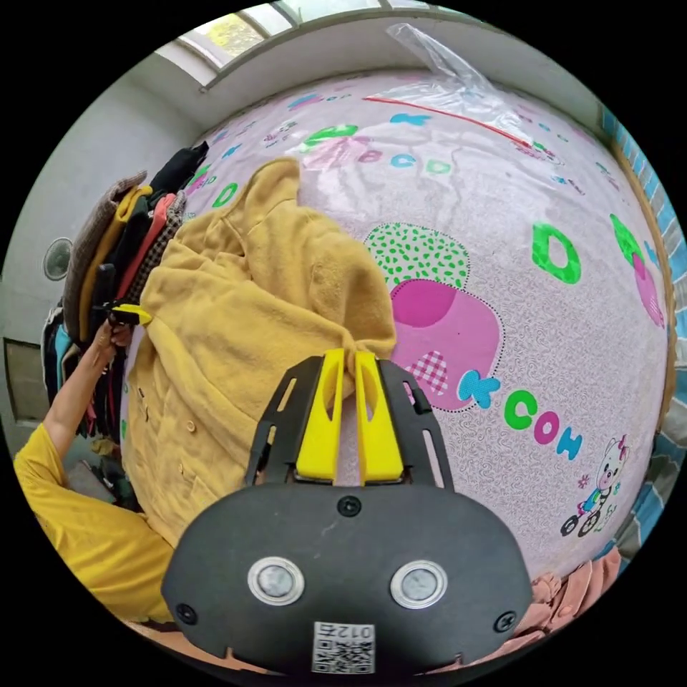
Prompt: Compute the depth difference, pixel column 343, row 478 minus pixel column 466, row 454.
[1] 9 cm [2] 37 cm [3] 4 cm [4] 18 cm
Response: 3

Prompt: Of pixel column 425, row 191 and pixel column 214, row 201, is the latter farther from the camera?
[1] No [2] Yes
Response: 2

Prompt: For this image, determine the depth of pixel column 437, row 177.
[1] 24 cm [2] 11 cm [3] 5 cm [4] 3 cm
Response: 1

Prompt: Pixel column 466, row 454 is how far from pixel column 360, row 208?
[1] 21 cm [2] 64 cm [3] 37 cm
Response: 3

Prompt: What's the spatial distance between pixel column 214, row 201 and pixel column 410, row 318?
[1] 129 cm [2] 67 cm
Response: 2

Prompt: Depth estimate for pixel column 410, row 318, please.
[1] 11 cm [2] 16 cm [3] 23 cm [4] 33 cm
Response: 3

